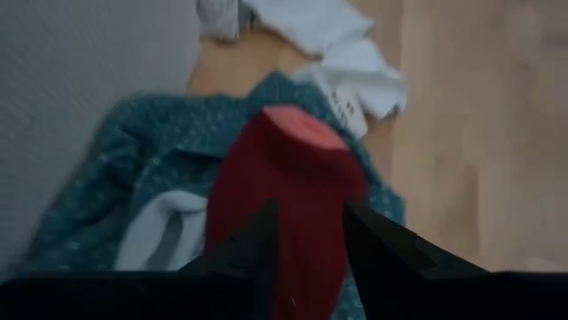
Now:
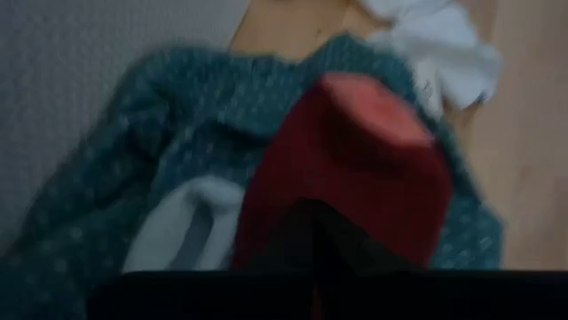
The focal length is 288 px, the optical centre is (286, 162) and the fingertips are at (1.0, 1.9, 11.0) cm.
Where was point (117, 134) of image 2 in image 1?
[100, 168]
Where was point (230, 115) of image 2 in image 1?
[189, 144]
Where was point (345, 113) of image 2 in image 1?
[282, 131]
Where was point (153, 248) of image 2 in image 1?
[136, 249]
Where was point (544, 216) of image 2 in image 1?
[456, 196]
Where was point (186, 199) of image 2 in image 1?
[160, 209]
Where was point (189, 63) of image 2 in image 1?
[151, 110]
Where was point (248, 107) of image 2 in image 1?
[203, 136]
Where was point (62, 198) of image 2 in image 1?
[60, 221]
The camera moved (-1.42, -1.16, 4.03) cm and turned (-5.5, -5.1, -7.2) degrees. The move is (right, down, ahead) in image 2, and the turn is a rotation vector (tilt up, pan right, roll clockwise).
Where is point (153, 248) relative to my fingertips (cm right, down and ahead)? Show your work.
Match in image 1: (136, 249)
Lens distortion: small
Without the rotation = (136, 249) rotated by (5.5, 5.1, 7.2) degrees = (163, 200)
Parallax in y = 200 - 248 = -48 px
Pixels from centre = 200 - 162 = 38 px
Depth = (focal length * move down - pixels from centre * move ahead) / parallax = (288 * (-1.16) - 38 * 4.03) / (-48) = (-334.08 - 153.14) / (-48) = -487.22 / (-48) = 10.2 cm
Right of the camera = (x - centre x) * depth / focal length = (153 - 286) * 10.2 / 288 = -4.7 cm
Down from the camera = (y - centre y) * depth / focal length = (248 - 162) * 10.2 / 288 = 3.0 cm
Offset = (right, down, depth) - fingertips = (-4.7, 3.0, 10.2) - (1.0, 1.9, 11.0) = (-5.7, 1.1, -0.8) cm
Would closing now pinch that exact spot? no
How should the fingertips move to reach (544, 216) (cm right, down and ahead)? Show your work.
Match in image 1: (456, 196)
Lens distortion: small
Without the rotation = (456, 196) rotated by (5.5, 5.1, 7.2) degrees = (486, 193)
Parallax in x = 486 - 544 = -58 px
Pixels from centre = 486 - 286 = 200 px
Depth = (focal length * move right - pixels from centre * move ahead) / parallax = (288 * (-1.42) - 200 * 4.03) / (-58) = (-408.96 - 806) / (-58) = -1214.96 / (-58) = 20.9 cm
Right of the camera ≈ 19.0 cm
Down from the camera ≈ 4.0 cm
Offset = (right, down, depth) - fingertips = (19.0, 4.0, 20.9) - (1.0, 1.9, 11.0) = (18.0, 2.1, 9.9) cm
Would closing now pinch that exact spot? no
